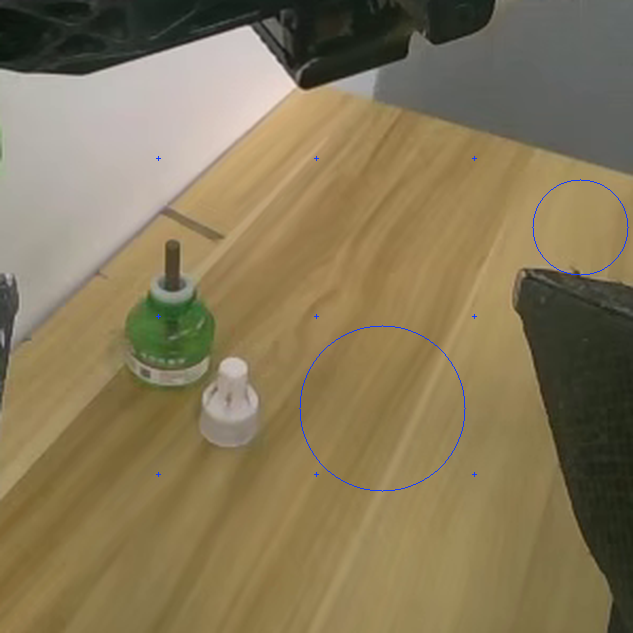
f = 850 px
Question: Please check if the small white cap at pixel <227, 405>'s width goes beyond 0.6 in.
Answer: yes

